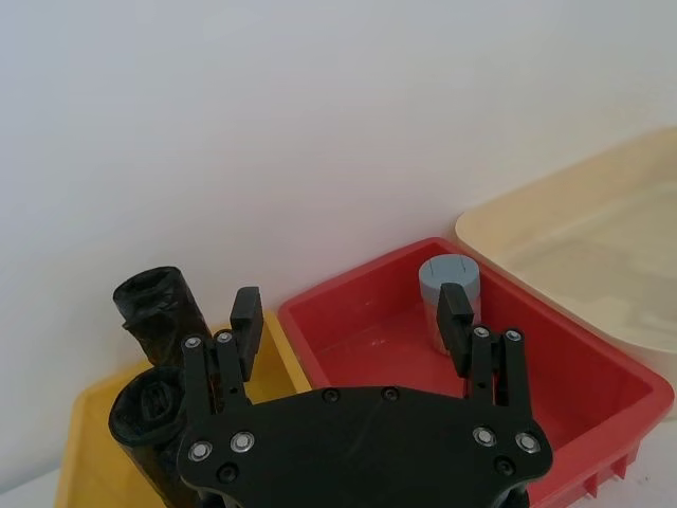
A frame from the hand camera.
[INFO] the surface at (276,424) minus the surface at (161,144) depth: -20.1 cm
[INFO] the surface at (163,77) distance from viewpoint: 29.6 cm
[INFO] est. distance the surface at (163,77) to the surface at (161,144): 4.7 cm
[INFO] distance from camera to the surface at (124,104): 29.2 cm
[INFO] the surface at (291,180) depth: 35.9 cm
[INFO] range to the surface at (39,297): 30.9 cm
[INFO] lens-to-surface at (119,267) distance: 32.5 cm
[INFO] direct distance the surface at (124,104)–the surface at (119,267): 12.3 cm
